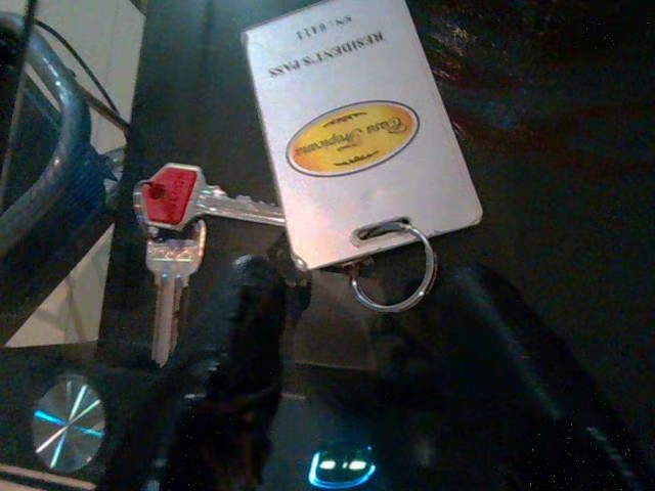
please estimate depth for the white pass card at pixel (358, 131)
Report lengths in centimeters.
Approximately 11.4 cm.
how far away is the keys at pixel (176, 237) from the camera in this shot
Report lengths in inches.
5.2 in, roughly.
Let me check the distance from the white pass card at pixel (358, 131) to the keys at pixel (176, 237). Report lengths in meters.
I get 0.066 m.
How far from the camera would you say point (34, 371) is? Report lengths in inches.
Depth: 5.6 in.
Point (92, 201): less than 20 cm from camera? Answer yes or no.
no
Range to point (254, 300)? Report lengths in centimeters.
It's roughly 8.1 cm from the lens.
